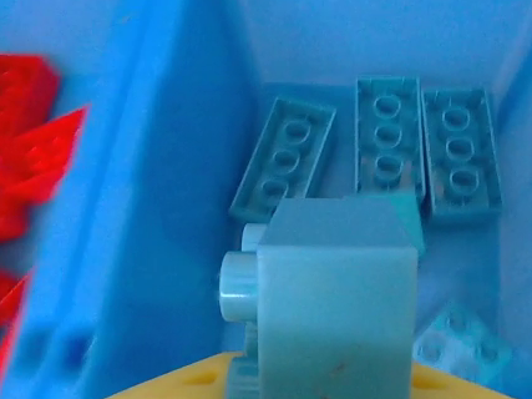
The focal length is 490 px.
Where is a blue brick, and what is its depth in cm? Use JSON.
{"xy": [390, 165], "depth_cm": 23.1}
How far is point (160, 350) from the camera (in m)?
0.157
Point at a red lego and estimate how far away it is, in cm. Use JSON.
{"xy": [16, 87], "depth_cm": 26.0}
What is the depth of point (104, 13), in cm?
23.6
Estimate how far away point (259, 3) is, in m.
0.218
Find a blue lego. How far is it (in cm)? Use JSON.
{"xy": [288, 161], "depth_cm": 23.9}
